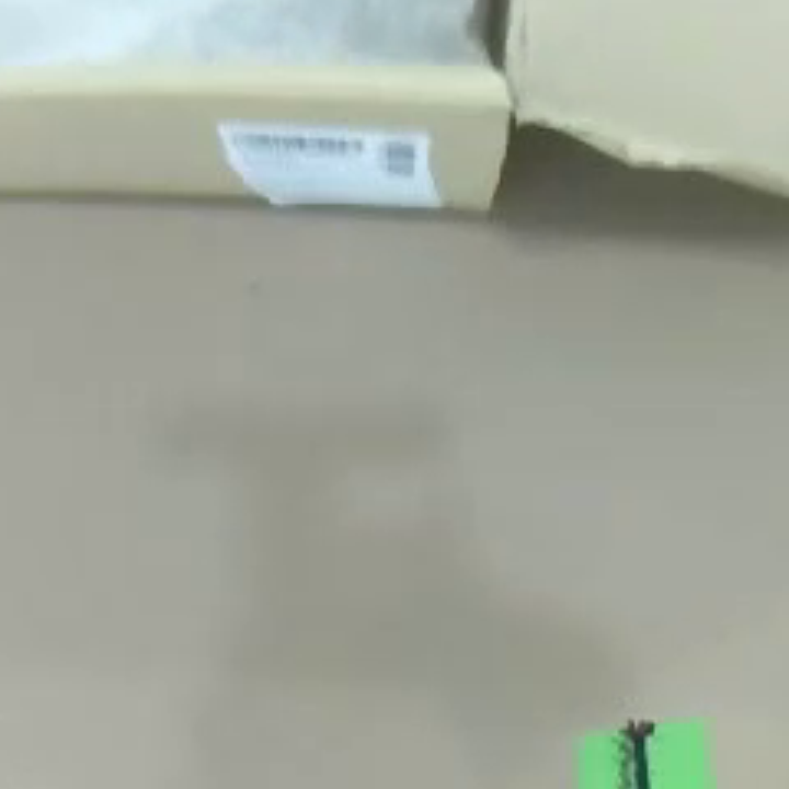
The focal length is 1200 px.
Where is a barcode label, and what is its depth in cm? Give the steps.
Pixel: (274, 149)
Opposite edges: (227, 161), (430, 170)
Span in the image = sqrt((430 - 227)**2 + (170 - 161)**2) = 203 px
Physical span ~ 5.1 cm
Depth = focal length * physical span / span in the image = 1200 * 5.1 / 203 = 30.1 cm
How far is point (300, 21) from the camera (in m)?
0.271
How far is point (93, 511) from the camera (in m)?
0.359
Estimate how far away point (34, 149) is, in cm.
28.7
